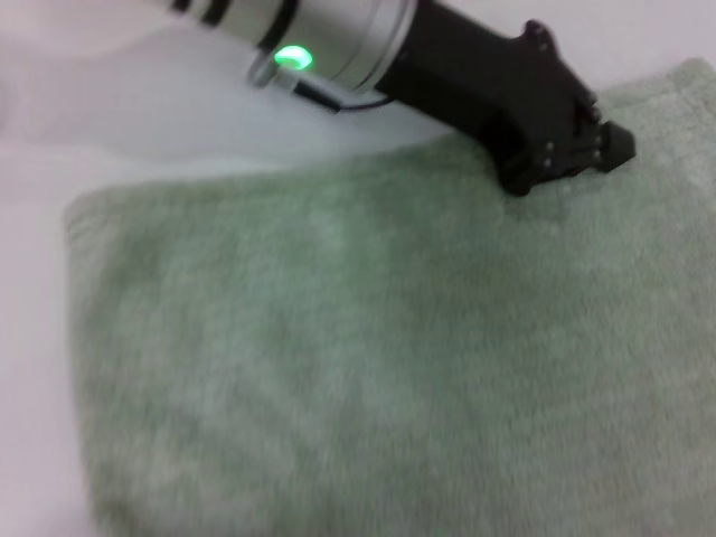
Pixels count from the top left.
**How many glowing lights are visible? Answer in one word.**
One

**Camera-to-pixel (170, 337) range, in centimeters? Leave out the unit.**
30.2

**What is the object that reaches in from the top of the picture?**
It is a robot arm with a black gripper at its end.

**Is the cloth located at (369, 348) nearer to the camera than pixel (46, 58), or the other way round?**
cloth located at (369, 348)

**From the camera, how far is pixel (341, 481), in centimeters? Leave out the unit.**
28.0

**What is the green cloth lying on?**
A white surface

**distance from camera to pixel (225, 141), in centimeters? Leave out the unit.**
35.4

